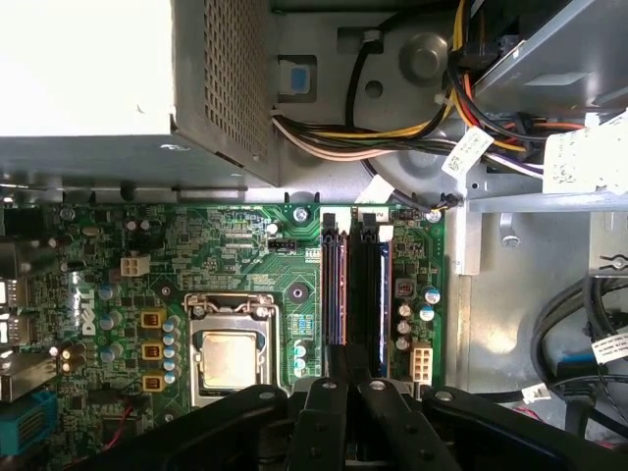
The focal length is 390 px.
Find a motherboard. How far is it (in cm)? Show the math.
Position in the image: (153, 309)
Endpoints: (8, 336), (443, 336)
Size in pixels = 443 - 8 = 435 px
Real size ~ 24.8 cm
Distance = focal length * real size / size in pixels = 390 * 24.8 / 435 = 22.2 cm
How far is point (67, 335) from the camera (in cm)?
22.5
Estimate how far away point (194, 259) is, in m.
0.219
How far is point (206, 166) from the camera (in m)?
0.123
